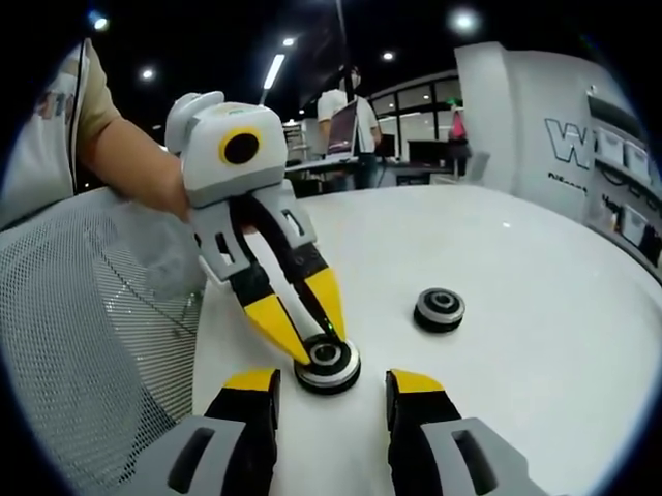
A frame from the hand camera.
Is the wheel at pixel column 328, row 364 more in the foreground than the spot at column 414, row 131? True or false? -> True.
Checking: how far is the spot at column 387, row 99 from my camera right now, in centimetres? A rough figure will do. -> 315 centimetres.
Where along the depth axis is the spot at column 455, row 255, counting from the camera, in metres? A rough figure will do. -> 0.27 metres.
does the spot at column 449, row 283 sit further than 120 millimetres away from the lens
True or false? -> True.
